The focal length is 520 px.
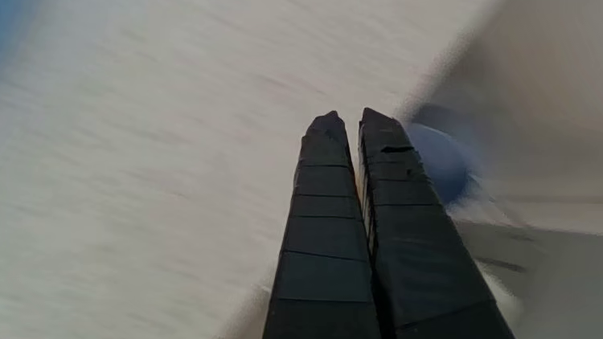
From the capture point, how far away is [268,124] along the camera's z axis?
20.9 centimetres

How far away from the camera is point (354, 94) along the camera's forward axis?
0.206 m

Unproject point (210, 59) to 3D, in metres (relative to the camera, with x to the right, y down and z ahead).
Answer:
(-0.035, -0.043, 0.203)

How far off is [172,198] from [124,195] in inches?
0.70

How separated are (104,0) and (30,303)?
0.115 meters

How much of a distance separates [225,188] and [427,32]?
0.103m

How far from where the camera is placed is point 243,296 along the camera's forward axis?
0.698ft

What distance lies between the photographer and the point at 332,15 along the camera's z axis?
20.3cm

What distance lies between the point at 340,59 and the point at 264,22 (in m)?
0.033

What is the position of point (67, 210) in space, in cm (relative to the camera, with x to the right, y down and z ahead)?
(-8.7, 1.5, 19.5)

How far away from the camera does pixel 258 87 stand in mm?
205

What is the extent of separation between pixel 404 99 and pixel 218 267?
0.329 ft

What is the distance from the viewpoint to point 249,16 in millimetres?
202

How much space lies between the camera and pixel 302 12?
0.202 metres

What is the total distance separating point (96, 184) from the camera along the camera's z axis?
0.645 ft

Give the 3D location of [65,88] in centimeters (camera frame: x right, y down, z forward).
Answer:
(-8.7, -3.0, 19.2)

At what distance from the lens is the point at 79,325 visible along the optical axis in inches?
7.78

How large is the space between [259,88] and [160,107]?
0.039m
